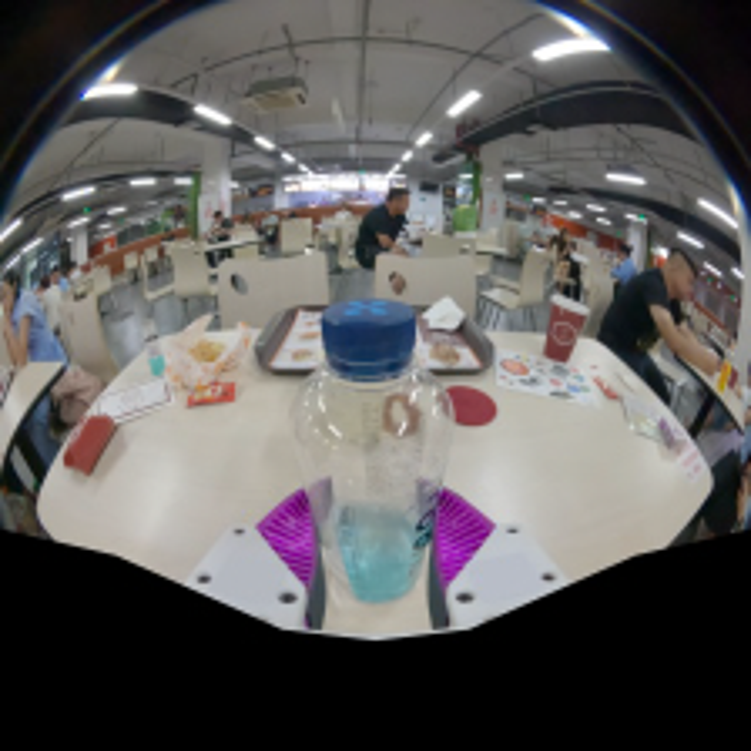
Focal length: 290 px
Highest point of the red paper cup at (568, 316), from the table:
12.2 centimetres
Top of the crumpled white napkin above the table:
4.2 centimetres
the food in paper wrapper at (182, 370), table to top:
6.3 centimetres
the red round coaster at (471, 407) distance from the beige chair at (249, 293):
70.5 centimetres
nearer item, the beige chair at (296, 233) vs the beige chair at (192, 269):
The beige chair at (192, 269)
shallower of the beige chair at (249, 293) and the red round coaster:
The red round coaster
